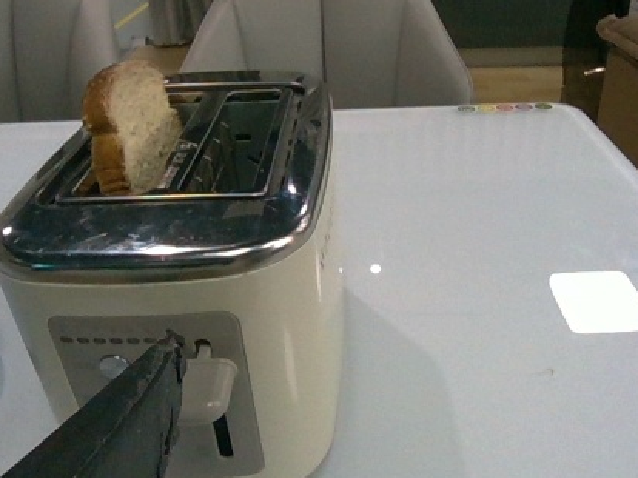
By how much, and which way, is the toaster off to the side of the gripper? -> left 8.4 centimetres
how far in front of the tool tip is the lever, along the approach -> approximately 10.9 centimetres
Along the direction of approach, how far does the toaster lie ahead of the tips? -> approximately 12.7 centimetres
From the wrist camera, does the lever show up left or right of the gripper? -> left
